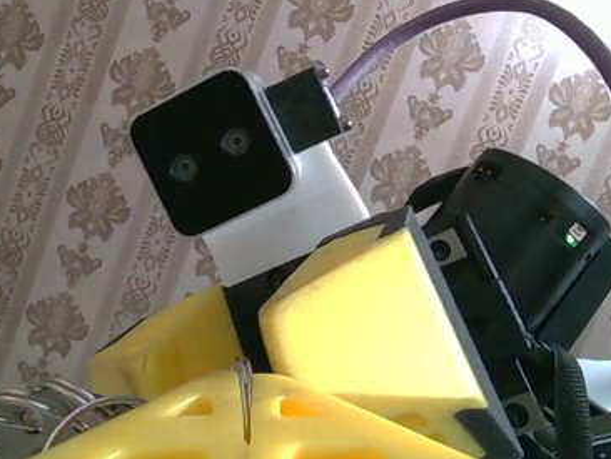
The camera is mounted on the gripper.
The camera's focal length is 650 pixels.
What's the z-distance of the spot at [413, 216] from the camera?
The spot at [413, 216] lies at roughly 14.3 cm from the camera.

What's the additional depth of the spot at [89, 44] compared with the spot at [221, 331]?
The depth of the spot at [89, 44] exceeds that of the spot at [221, 331] by 46.1 cm.

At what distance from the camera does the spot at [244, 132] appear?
The range from the camera to the spot at [244, 132] is 18.9 cm.

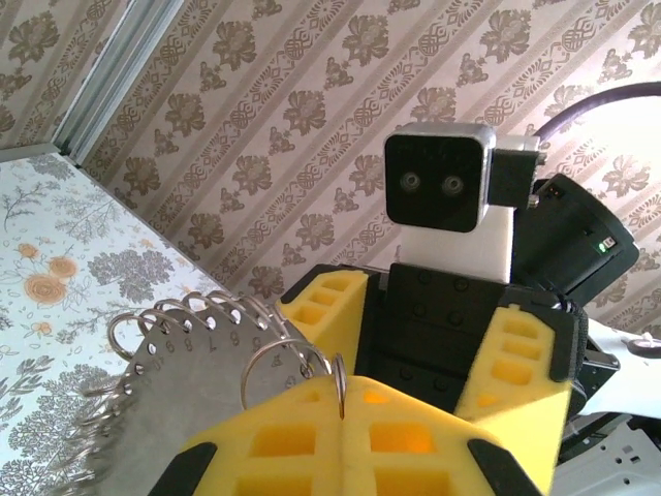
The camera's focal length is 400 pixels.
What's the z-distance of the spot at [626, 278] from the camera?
The spot at [626, 278] lies at roughly 66.6 cm from the camera.

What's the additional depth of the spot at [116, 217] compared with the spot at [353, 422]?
The depth of the spot at [116, 217] exceeds that of the spot at [353, 422] by 52.8 cm.

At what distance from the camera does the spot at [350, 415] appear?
The range from the camera to the spot at [350, 415] is 7.1 cm.

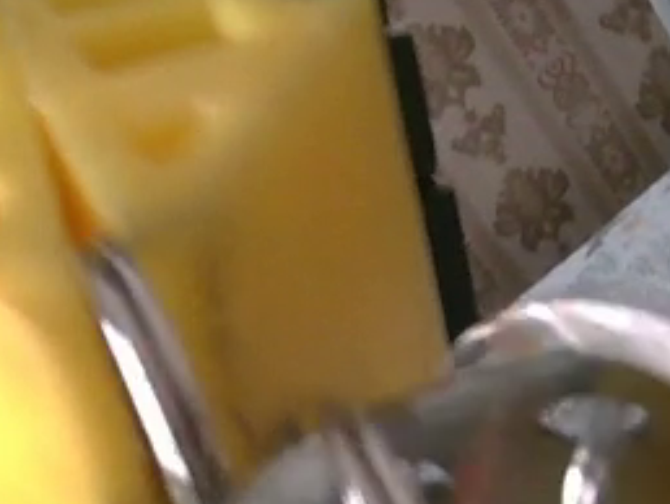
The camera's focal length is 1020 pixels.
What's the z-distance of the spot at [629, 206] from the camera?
The spot at [629, 206] lies at roughly 83.9 cm from the camera.

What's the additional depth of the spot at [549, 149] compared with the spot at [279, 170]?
The depth of the spot at [549, 149] exceeds that of the spot at [279, 170] by 74.9 cm.

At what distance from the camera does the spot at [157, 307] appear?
The range from the camera to the spot at [157, 307] is 4.5 cm.

